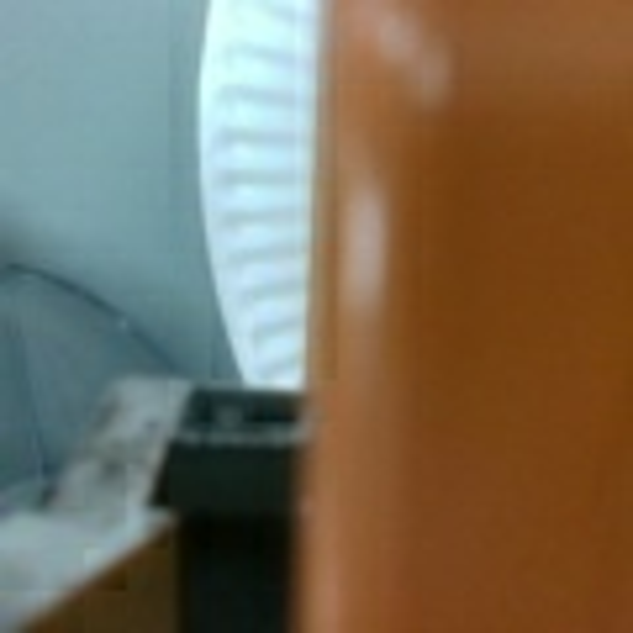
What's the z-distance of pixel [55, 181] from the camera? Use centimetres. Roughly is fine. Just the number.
25
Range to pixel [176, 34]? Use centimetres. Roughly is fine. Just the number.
21
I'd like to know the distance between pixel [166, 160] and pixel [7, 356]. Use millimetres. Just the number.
93
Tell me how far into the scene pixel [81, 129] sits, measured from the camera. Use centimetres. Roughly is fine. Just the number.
24
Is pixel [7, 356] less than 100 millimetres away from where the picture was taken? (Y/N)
N
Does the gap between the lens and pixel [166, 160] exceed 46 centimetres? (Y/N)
N
